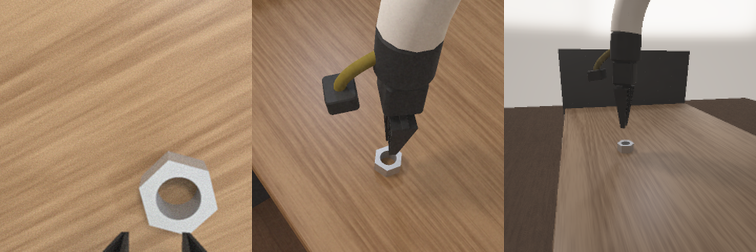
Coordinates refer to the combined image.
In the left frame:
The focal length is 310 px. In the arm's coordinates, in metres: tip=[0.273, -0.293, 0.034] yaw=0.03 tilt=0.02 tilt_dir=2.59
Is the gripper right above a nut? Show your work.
Nut: pixel (182, 212)
Spot straight below the gripper: (158, 181)
Offset right in the picture ≈ 0.014 m
Offset up in the picture ≈ -0.014 m
Picture right, in the arm's axes = (cos(yaw), sin(yaw)) = (cos(0.03), sin(0.03)) = (1.000, 0.030)
Picture up, in the arm's axes = (-sin(yaw), cos(yaw)) = (-0.030, 1.000)
Move = offset right * picture right + offset up * picture up = 0.014 * (1.000, 0.030) + (-0.014) * (-0.030, 1.000) = (0.014, -0.014) m
Goal = tip + move = (0.273, -0.293) + (0.014, -0.014) = (0.287, -0.307) m
Length of the move = sqrt(0.014^2 + (-0.014)^2) = 0.01980 m
Lined up (within 0.02 m)? 0.01980 < 0.02, so yes
